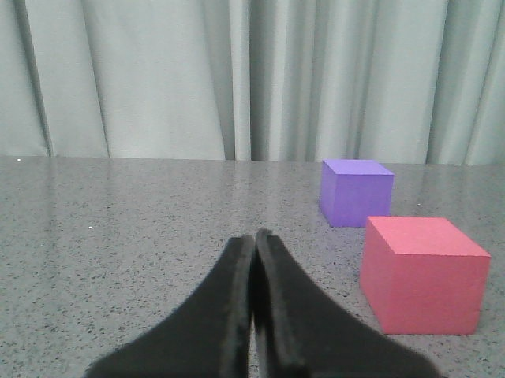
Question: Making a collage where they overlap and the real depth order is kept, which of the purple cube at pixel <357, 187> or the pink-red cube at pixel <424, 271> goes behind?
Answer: the purple cube

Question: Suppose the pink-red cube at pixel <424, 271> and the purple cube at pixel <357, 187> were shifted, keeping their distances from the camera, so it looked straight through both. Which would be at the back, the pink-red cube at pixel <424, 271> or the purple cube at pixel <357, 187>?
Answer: the purple cube

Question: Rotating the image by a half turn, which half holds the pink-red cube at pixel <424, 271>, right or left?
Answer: left

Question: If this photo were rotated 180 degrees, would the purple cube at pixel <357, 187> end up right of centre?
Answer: no

